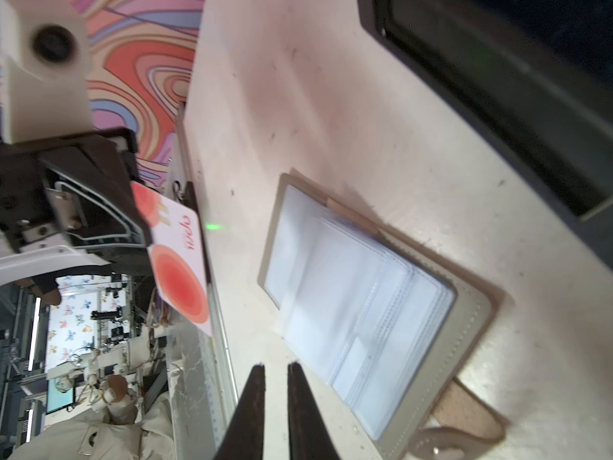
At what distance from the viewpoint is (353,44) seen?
161mm

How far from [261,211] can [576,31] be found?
217 mm

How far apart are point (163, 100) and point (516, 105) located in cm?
64.9

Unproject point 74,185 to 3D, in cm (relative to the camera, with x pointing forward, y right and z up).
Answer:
(14.3, -14.2, 2.5)

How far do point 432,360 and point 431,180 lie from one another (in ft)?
0.246

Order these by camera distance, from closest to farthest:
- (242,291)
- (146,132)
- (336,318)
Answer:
(336,318), (242,291), (146,132)

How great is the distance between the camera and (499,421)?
10.9 centimetres

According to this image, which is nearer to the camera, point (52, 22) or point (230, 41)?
point (52, 22)

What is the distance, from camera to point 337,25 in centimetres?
17.1

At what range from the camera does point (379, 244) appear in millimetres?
141

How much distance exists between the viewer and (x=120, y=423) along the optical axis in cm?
81.8

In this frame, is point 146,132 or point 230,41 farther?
point 146,132

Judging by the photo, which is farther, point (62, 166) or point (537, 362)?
point (62, 166)

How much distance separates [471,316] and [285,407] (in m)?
0.187

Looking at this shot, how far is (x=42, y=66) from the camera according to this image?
4.90 inches

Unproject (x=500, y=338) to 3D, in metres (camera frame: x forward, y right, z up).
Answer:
(0.108, 0.073, -0.039)

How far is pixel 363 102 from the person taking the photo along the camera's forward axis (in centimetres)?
15.6

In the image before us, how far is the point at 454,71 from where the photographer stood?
0.280ft

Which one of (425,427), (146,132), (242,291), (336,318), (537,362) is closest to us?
(537,362)

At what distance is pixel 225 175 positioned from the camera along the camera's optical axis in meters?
0.337

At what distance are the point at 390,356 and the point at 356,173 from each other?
0.313 feet

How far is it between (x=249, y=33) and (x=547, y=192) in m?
0.302

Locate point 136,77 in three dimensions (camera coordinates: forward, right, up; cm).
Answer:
(49.2, -34.8, 29.2)
